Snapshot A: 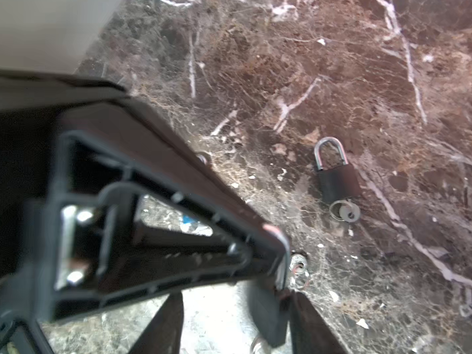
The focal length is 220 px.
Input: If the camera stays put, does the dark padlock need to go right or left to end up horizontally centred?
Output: left
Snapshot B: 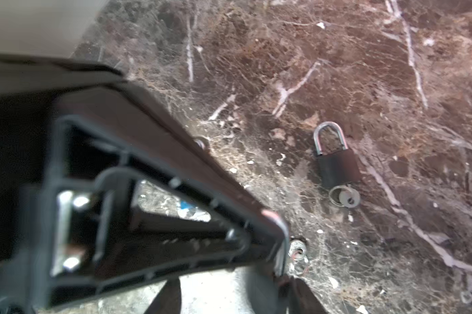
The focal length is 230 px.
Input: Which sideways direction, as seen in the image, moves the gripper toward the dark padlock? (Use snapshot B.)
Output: right
